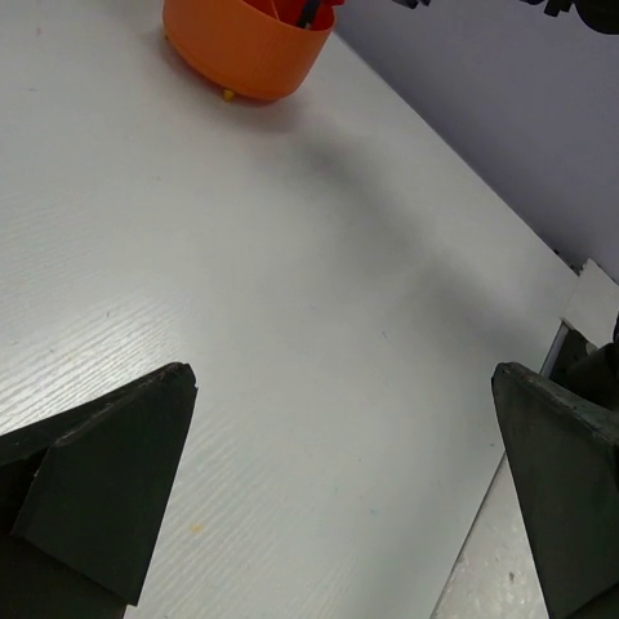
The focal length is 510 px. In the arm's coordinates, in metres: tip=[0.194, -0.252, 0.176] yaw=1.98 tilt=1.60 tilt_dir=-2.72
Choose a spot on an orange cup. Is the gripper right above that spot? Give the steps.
Orange cup: at (243, 44)
Where the gripper would land: (189, 534)
Offset right in the picture ≈ -0.058 m (measured parallel to the ground, though from here the point appears right of the landing spot)
Offset up in the picture ≈ 0.381 m
Picture right, in the arm's axes = (cos(yaw), sin(yaw)) = (cos(1.98), sin(1.98)) = (-0.398, 0.917)
Picture up, in the arm's axes = (-sin(yaw), cos(yaw)) = (-0.917, -0.398)
Move = offset right × picture right + offset up × picture up = -0.058 × (-0.398, 0.917) + 0.381 × (-0.917, -0.398) = (-0.326, -0.205) m
Goal = tip + move = (0.194, -0.252) + (-0.326, -0.205) = (-0.132, -0.457) m
Length of the move = √((-0.326)² + (-0.205)²) = 0.385 m
Lined up (within 0.02 m)? 0.385 ≥ 0.02, so no
